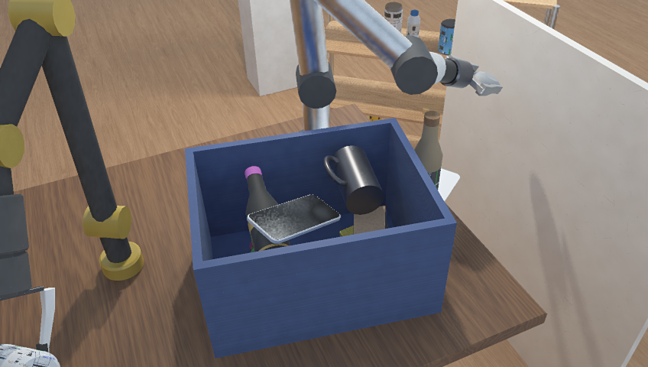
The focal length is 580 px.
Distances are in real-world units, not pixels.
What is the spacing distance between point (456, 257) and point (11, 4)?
858mm

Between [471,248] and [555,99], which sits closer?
[471,248]

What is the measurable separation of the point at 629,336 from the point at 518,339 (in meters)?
0.453

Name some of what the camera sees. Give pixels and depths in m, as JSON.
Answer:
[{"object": "mug", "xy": [354, 180], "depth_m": 1.003}, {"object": "phone", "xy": [293, 219], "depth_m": 0.950}, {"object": "bowl", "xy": [486, 78], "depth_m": 1.312}]

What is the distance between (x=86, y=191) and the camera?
3.211 ft

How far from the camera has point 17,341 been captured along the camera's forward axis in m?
0.996

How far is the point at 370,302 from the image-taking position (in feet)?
3.150

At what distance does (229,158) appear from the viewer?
106.5 centimetres

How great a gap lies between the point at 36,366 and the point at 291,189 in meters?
0.548

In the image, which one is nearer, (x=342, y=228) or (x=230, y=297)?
(x=230, y=297)

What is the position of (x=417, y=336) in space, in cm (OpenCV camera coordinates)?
(16.1, 26.1, 98.8)

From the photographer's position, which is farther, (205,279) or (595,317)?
(595,317)

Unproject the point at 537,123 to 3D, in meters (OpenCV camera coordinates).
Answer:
(0.505, -0.142, 1.363)

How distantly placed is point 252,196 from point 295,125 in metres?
0.521

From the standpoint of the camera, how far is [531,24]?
4.232 feet

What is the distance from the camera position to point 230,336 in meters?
0.935

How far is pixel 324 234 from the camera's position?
3.859 ft

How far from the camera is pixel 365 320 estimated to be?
990mm
